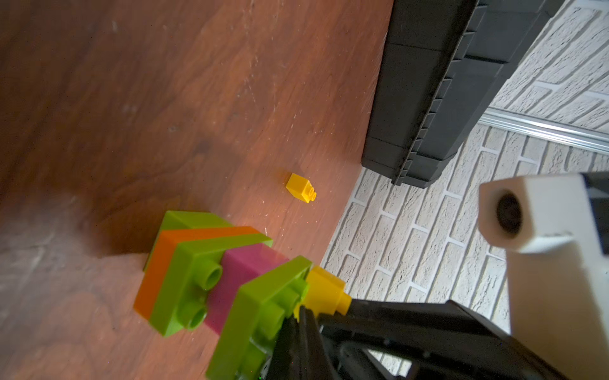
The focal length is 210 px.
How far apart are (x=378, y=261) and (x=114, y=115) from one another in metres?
0.694

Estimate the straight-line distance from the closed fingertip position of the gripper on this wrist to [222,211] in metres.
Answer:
0.077

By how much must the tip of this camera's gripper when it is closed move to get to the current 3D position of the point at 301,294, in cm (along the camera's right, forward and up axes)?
(0.1, 0.1, 0.9)

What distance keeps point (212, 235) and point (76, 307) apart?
0.053m

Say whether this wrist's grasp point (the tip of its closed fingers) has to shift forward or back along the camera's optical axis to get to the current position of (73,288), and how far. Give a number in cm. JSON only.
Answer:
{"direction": "back", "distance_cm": 1.7}

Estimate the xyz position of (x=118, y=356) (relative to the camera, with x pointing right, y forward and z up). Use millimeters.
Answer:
(-91, 107, -76)

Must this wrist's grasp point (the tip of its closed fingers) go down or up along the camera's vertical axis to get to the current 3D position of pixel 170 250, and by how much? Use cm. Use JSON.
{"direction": "up", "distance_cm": 3.1}

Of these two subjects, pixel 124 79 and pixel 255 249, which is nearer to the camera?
pixel 124 79

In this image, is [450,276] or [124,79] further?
[450,276]

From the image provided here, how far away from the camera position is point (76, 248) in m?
0.074

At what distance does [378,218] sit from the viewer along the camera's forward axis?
26.60 inches

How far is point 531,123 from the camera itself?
60.3cm

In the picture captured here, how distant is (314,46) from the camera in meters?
0.162

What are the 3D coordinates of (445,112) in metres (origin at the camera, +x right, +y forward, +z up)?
(0.256, 0.375, 0.138)

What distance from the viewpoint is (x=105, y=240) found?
82 mm

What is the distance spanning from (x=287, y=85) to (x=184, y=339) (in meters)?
0.183

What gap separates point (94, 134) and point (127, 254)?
49 mm

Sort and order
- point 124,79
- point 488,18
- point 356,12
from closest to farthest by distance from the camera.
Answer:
point 124,79, point 356,12, point 488,18

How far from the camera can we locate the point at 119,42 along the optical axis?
0.214 ft

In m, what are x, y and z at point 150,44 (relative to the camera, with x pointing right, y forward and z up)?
(-0.051, 0.072, 0.048)

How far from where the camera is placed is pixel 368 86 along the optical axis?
34.9 cm

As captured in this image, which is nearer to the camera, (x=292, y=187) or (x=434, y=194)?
(x=292, y=187)

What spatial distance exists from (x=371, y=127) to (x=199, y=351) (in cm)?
47.1

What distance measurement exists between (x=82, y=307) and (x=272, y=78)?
13.8 cm

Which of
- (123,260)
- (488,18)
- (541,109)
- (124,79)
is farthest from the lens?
(541,109)

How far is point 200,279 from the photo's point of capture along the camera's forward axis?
0.081m

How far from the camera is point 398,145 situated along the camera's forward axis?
476mm
